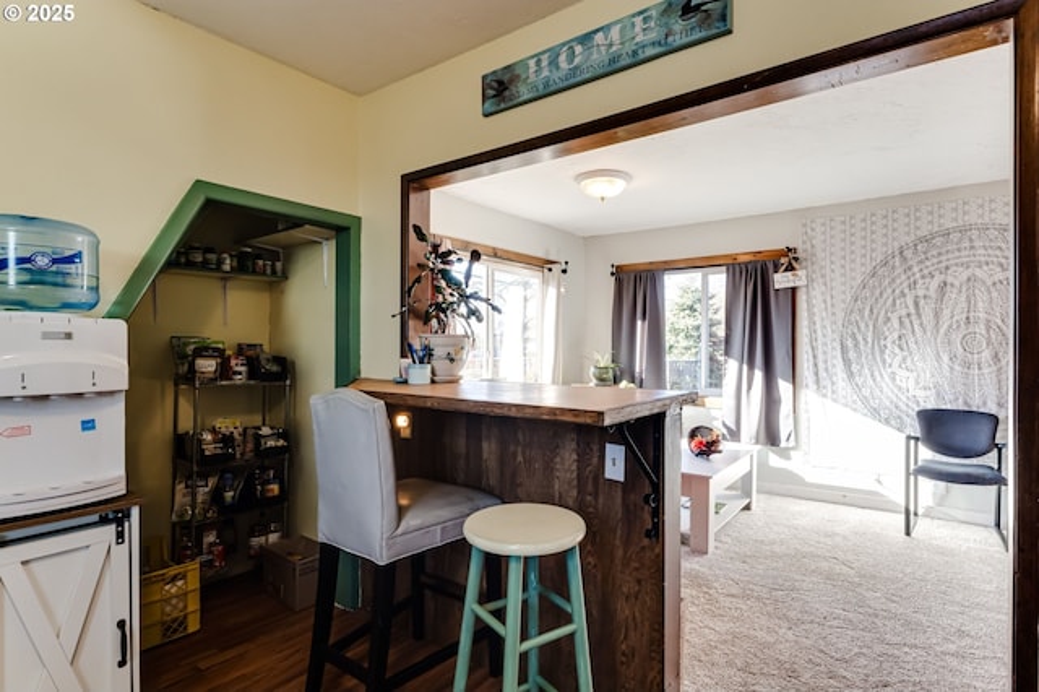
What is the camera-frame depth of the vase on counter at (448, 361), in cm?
227.3
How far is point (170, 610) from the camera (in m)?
2.322
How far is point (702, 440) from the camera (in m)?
3.881
